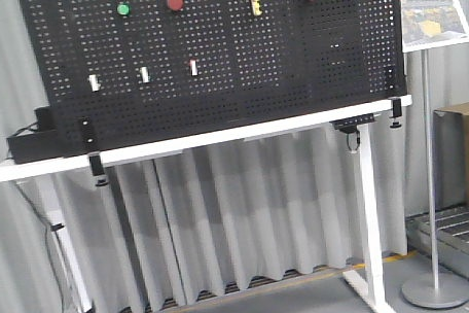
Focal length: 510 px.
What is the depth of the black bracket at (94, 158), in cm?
130.8
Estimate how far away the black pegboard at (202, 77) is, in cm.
137.6
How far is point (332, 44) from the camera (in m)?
1.433
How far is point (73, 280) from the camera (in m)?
1.611
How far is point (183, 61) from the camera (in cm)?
133.6
